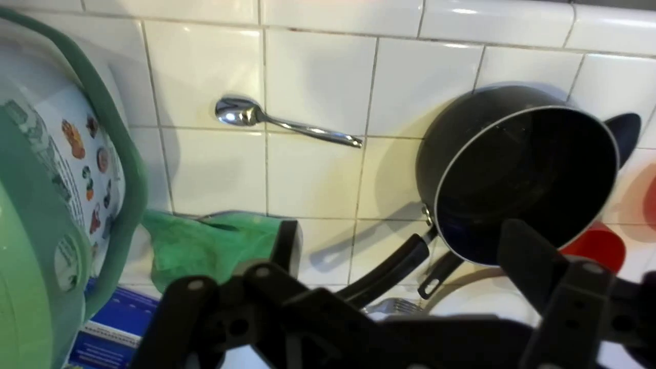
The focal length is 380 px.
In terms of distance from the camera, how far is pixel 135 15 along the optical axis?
0.348m

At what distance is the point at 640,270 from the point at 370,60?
1.657 ft

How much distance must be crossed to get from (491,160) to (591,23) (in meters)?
0.163

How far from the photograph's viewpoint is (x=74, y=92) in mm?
296

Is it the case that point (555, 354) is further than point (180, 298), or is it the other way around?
point (180, 298)

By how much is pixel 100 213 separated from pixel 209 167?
0.136m

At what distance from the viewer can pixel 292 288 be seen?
0.105 metres

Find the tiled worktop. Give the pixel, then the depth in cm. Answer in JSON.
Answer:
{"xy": [318, 77], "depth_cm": 38.9}

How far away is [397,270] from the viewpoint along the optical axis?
37.8 cm

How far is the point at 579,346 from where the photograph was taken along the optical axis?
7.6 cm

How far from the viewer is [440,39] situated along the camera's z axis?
37.4 centimetres

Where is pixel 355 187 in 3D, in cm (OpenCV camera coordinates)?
(3.0, 0.1, 45.6)

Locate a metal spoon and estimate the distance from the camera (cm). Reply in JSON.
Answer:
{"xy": [292, 125], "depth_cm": 41.0}

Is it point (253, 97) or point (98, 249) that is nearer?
point (98, 249)

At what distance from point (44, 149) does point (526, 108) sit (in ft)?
1.189

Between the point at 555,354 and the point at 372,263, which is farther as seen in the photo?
the point at 372,263

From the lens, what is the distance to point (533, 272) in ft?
0.440

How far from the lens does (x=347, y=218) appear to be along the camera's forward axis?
18.80 inches

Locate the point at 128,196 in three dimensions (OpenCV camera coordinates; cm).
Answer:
(-18.7, 0.9, 34.8)

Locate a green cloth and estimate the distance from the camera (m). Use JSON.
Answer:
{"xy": [190, 243], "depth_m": 0.460}
